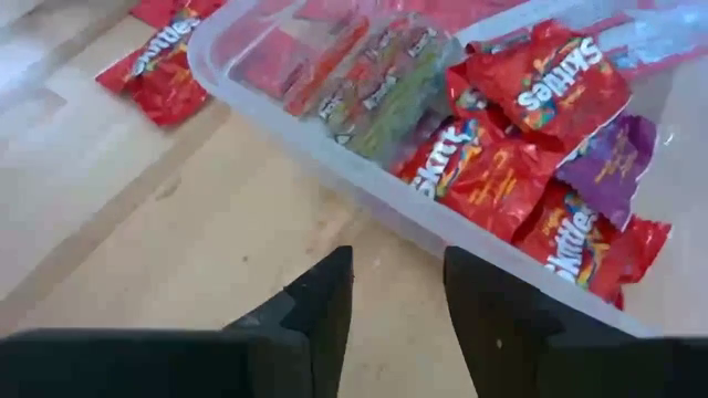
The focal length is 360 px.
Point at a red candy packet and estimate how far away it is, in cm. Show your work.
Location: (556, 86)
Edge pixels: (519, 44), (590, 135)
Span in pixels = √((590 − 519)² + (135 − 44)²) = 115 px
Physical span ≈ 5.9 cm
Distance from the camera = focal length × physical span ÷ span in pixels = 360 × 5.9 ÷ 115 = 18.5 cm
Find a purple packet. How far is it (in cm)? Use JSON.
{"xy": [605, 167], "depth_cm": 18.4}
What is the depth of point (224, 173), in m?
0.198
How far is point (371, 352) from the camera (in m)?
0.162
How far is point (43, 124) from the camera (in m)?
0.207
